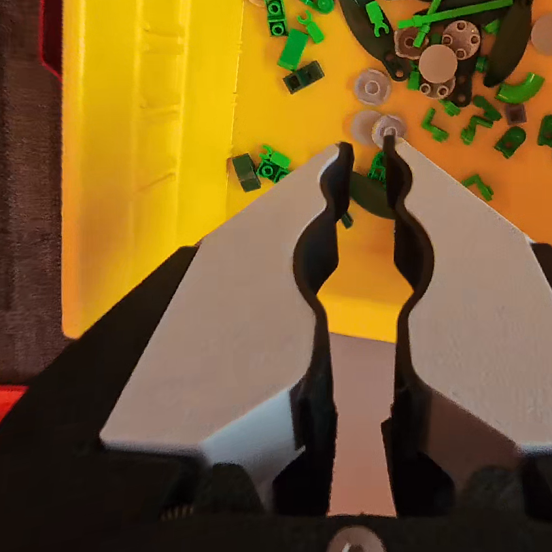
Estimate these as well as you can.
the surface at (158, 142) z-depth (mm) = 185
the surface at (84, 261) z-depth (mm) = 167
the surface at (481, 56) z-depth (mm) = 201
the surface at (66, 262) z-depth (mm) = 165
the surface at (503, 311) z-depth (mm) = 79
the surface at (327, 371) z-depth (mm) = 82
